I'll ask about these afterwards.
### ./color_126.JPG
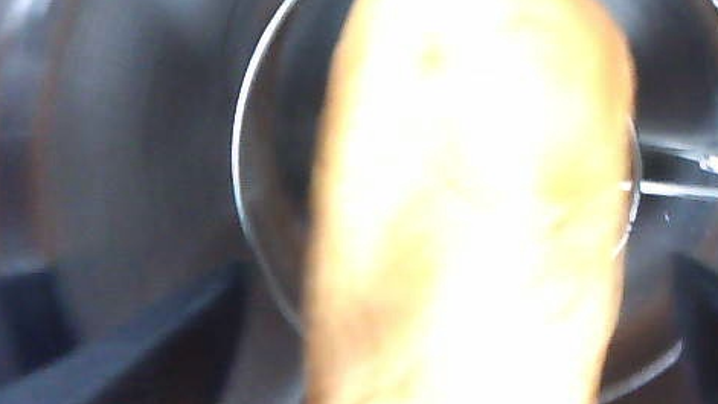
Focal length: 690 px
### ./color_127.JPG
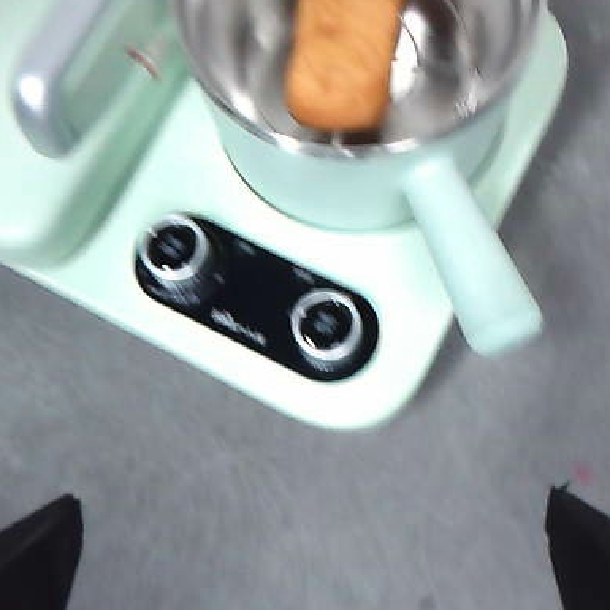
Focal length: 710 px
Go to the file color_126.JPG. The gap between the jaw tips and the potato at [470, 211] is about 3.1 cm.
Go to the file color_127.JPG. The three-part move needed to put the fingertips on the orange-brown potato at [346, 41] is 1.3 cm right, 8.2 cm up and 21.9 cm forward.
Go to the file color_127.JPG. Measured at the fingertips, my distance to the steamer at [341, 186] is 21.3 cm.
